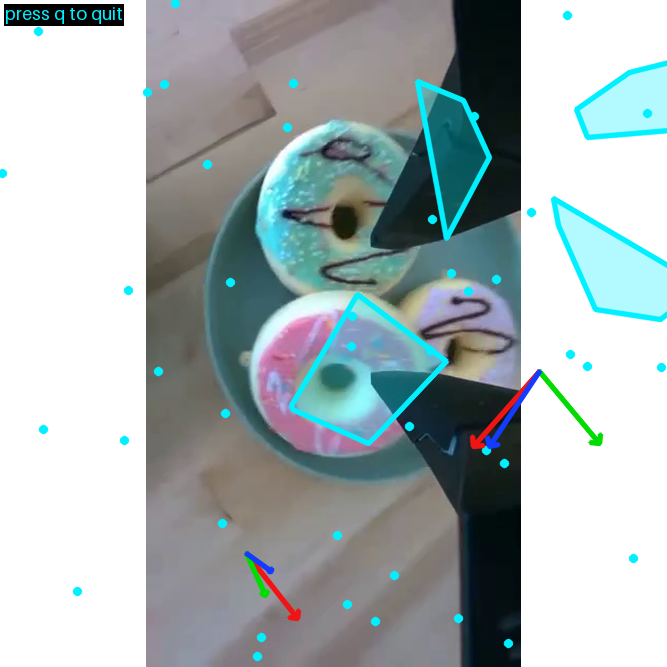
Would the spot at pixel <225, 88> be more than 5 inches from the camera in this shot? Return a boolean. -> True
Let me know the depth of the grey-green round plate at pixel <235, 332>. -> The depth is 6.7 inches.
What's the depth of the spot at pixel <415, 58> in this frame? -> It's 7.7 inches away.
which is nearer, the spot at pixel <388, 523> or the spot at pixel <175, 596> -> The spot at pixel <175, 596> is closest.
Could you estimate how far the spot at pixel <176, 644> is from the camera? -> It's about 7.1 inches away.
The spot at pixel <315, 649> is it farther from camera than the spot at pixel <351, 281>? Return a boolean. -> True
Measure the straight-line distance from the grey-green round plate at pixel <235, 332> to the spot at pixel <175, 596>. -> approx 5.7 inches
